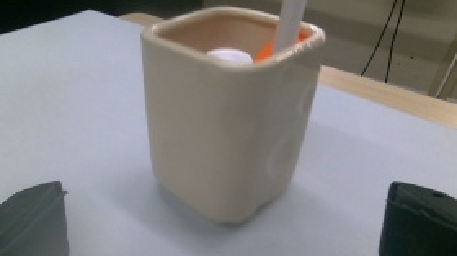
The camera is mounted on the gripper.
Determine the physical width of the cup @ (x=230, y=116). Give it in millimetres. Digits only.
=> 94
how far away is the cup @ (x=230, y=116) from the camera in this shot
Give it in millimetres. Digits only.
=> 168
